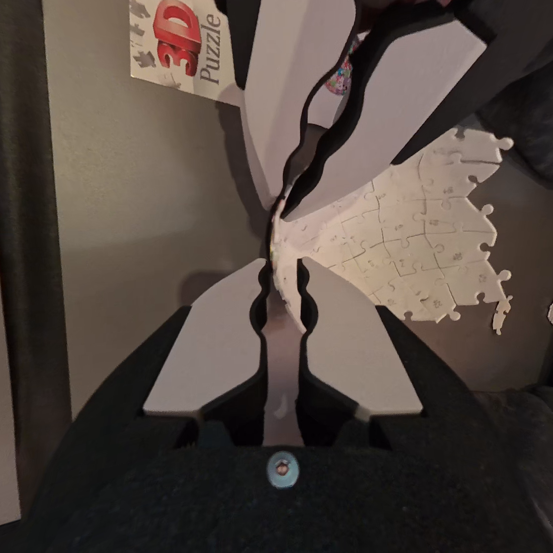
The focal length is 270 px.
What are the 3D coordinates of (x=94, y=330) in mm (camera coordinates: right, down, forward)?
(-98, 30, 151)

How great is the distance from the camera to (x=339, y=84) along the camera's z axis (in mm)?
183

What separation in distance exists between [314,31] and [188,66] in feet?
0.331

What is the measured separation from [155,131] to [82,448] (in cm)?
14.7

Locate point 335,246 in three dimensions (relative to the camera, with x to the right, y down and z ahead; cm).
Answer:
(4.1, -2.1, 18.2)

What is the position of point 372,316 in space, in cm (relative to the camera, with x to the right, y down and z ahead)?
(3.2, 1.3, 8.8)

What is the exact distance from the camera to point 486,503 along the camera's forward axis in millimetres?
46

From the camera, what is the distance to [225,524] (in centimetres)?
4.2

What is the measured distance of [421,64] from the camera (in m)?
0.080

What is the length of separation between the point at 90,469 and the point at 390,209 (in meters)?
0.182

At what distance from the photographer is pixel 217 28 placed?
0.500ft

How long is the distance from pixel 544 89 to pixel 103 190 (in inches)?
12.55

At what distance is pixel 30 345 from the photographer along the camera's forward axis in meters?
0.141

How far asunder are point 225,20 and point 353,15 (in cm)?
11.5

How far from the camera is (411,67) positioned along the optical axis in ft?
0.264

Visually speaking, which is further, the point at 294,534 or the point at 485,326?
the point at 485,326

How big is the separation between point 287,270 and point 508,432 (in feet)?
1.015

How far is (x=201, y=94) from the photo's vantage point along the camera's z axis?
15.4 cm

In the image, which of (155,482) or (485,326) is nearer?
(155,482)

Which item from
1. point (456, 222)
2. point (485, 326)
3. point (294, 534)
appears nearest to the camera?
point (294, 534)

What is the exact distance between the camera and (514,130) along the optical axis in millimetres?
242

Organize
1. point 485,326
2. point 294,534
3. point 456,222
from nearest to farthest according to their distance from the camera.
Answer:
point 294,534, point 456,222, point 485,326
